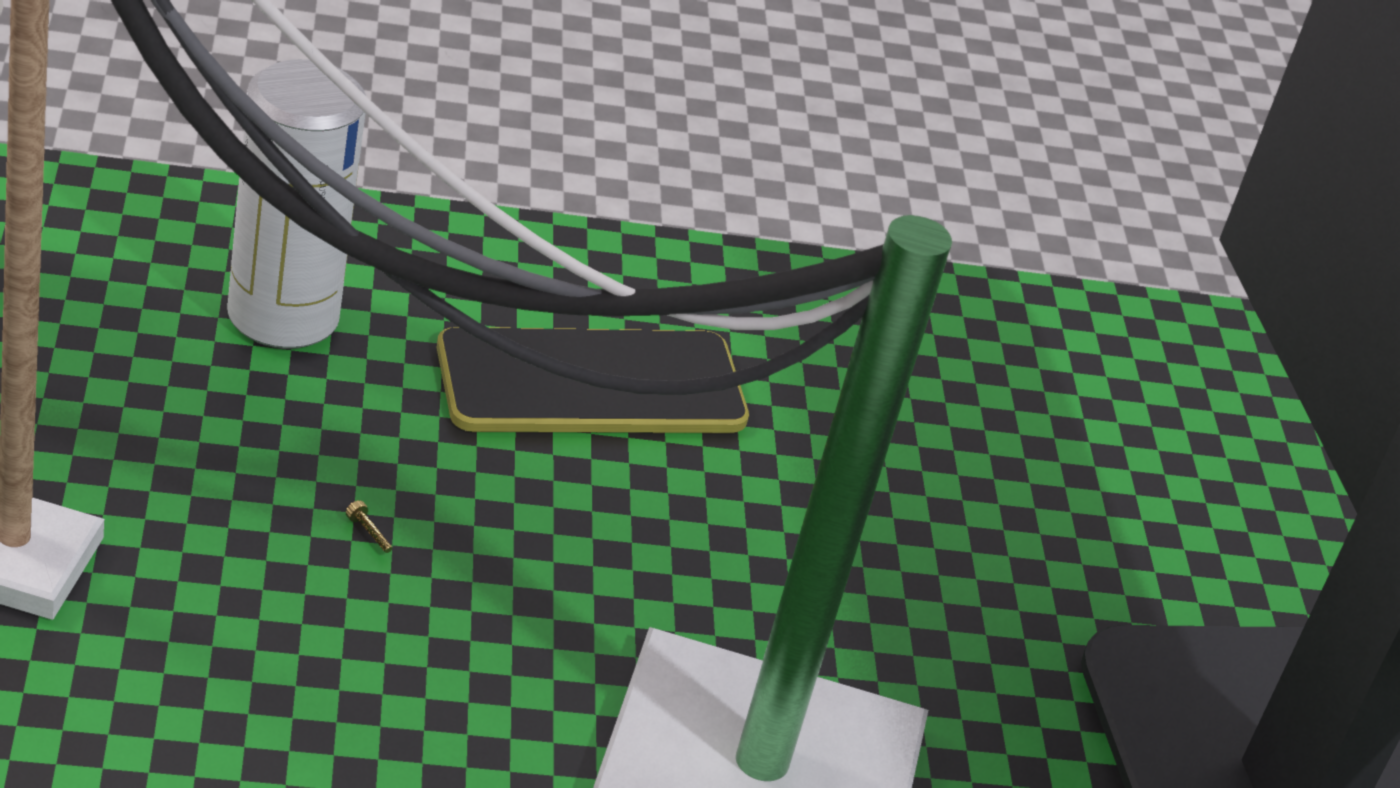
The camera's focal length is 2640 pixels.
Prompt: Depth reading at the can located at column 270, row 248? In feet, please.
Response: 4.0

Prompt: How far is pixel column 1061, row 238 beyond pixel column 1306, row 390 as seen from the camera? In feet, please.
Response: 5.3

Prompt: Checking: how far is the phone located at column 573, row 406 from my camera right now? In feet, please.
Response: 4.1

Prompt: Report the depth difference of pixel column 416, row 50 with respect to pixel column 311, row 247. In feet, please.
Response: 5.3

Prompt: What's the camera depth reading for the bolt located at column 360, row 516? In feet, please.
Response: 3.8

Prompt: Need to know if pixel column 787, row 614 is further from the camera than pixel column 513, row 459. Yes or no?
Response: No

